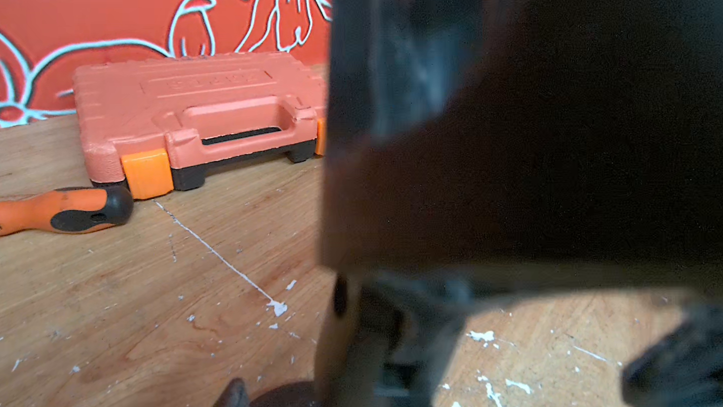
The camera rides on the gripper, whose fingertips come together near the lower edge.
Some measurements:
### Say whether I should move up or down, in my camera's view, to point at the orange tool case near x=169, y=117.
up

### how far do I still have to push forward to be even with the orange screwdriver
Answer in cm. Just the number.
15.8

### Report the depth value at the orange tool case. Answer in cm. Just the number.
30.8

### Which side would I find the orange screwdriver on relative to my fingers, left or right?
left

